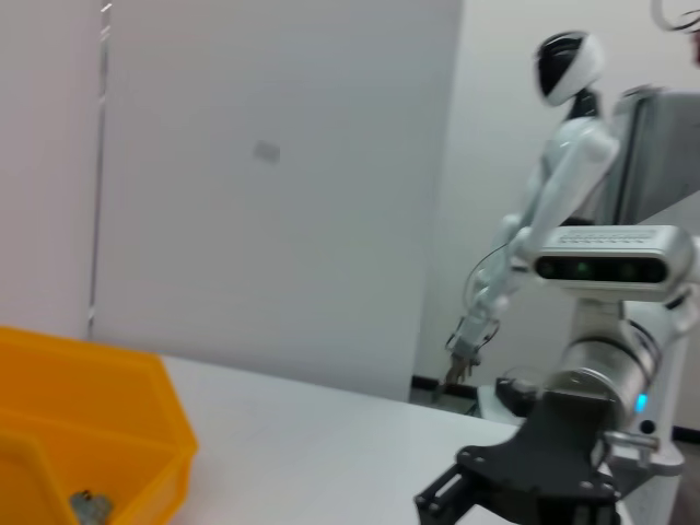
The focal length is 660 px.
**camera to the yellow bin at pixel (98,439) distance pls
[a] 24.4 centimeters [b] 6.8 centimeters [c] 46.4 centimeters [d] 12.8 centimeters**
c

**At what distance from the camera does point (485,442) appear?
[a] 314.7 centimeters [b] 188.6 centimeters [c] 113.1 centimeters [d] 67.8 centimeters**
d

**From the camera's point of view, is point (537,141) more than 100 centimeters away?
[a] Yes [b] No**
a

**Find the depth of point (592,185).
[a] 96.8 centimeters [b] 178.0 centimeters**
b

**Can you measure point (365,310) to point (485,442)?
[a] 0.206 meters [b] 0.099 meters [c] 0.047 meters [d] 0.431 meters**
a

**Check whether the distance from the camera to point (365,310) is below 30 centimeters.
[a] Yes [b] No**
b

